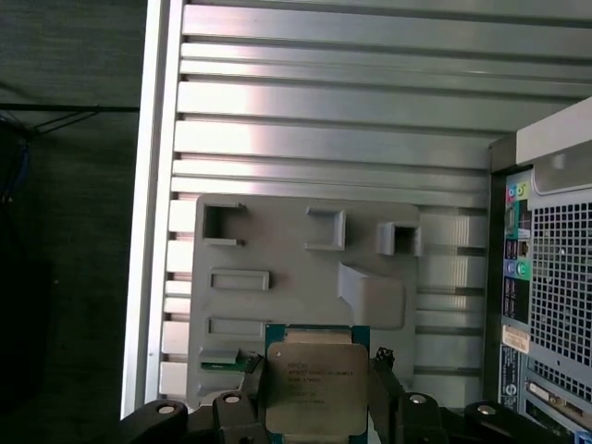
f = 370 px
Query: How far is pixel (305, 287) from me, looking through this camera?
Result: 353 mm
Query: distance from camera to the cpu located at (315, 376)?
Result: 154 mm
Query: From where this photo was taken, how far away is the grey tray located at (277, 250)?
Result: 354 mm
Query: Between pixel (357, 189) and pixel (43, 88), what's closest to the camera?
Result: pixel (357, 189)
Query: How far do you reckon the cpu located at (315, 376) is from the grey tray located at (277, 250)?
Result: 206 mm
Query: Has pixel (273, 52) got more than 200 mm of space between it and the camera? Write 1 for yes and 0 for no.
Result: 1
